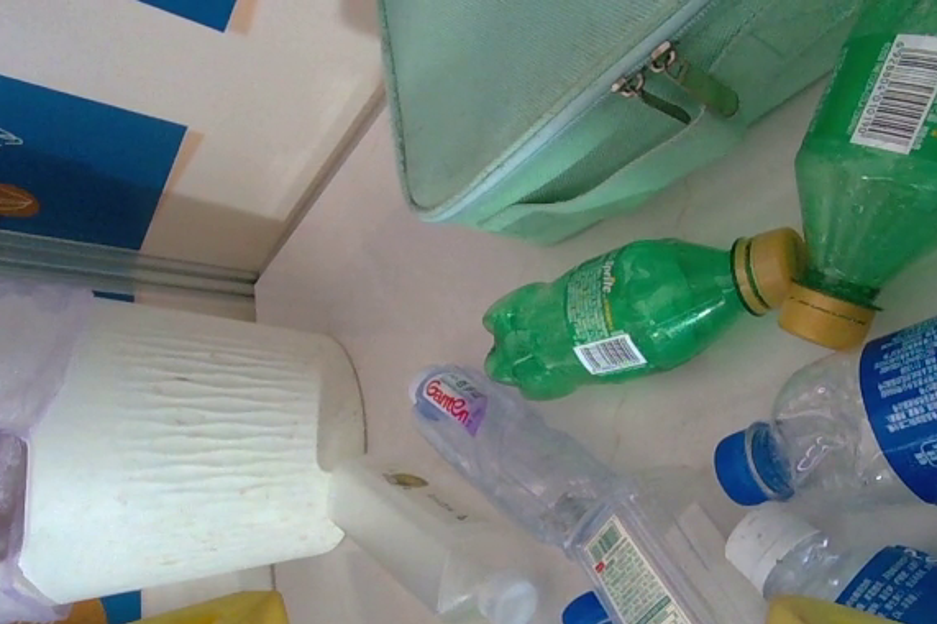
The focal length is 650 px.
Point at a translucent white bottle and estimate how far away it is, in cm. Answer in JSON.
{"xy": [931, 414], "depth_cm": 18.1}
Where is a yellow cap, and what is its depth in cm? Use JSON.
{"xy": [821, 319], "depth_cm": 22.0}
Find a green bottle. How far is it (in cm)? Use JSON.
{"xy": [905, 156], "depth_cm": 18.8}
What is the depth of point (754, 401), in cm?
28.5
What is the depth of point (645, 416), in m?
0.331
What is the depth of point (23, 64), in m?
0.515
